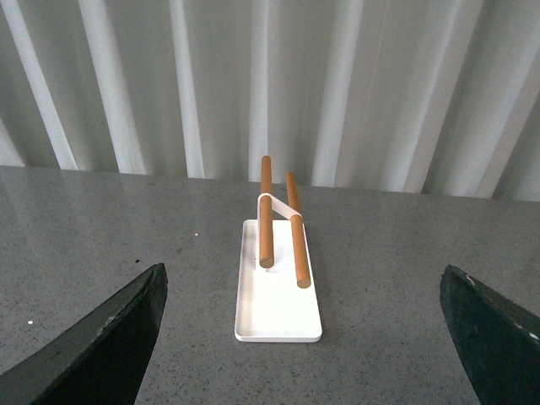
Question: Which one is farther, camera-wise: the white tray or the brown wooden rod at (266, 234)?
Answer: The white tray

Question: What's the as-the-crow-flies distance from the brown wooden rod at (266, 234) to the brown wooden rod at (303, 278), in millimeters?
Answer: 59 mm

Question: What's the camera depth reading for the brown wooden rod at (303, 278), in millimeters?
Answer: 351 mm

